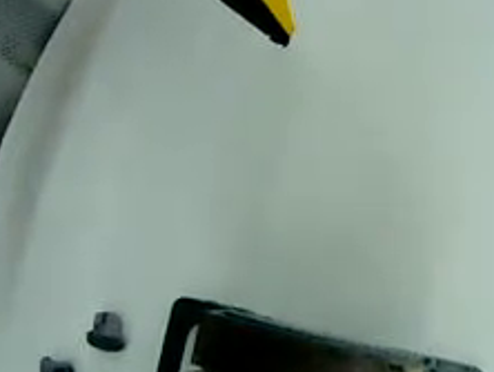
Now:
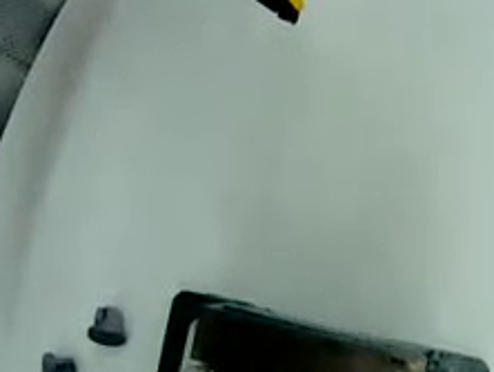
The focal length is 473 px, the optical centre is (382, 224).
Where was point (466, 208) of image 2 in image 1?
[461, 218]
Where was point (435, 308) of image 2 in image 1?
[429, 315]
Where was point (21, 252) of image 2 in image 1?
[19, 257]
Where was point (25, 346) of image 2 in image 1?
[22, 350]
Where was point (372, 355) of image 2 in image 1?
[371, 362]
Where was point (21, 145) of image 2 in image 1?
[20, 150]
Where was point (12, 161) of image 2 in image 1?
[11, 166]
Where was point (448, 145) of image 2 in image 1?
[444, 156]
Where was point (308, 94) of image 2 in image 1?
[306, 105]
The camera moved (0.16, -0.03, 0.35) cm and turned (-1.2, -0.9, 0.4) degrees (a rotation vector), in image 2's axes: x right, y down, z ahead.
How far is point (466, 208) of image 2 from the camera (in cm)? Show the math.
Same point in image 1: (461, 218)
Lens distortion: small
Corrected for the turn = (461, 218) rotated by (1.2, 0.9, -0.4) degrees = (469, 207)
Parallax in x = 469 - 466 = 3 px, too small to triangulate
Depth ≈ 20.2 cm
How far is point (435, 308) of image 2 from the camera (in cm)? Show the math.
Same point in image 1: (429, 315)
Lens distortion: small
Corrected for the turn = (429, 315) rotated by (1.2, 0.9, -0.4) degrees = (437, 305)
Parallax in y = 305 - 308 = -3 px, too small to triangulate
Depth ≈ 19.2 cm
